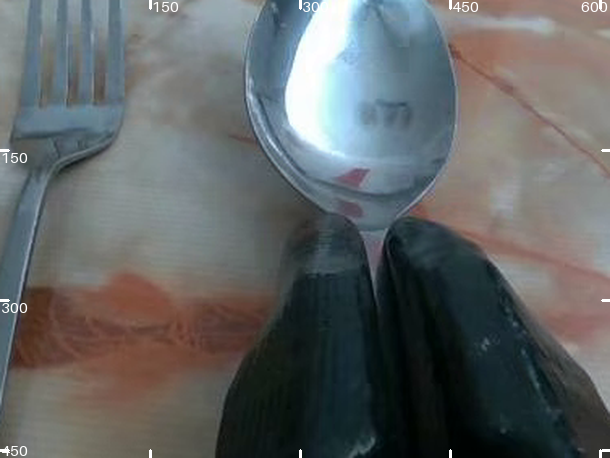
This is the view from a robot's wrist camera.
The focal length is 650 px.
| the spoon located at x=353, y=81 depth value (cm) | 12.9 |
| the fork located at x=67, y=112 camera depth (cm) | 14.3 |
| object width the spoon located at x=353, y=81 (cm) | 4.8 |
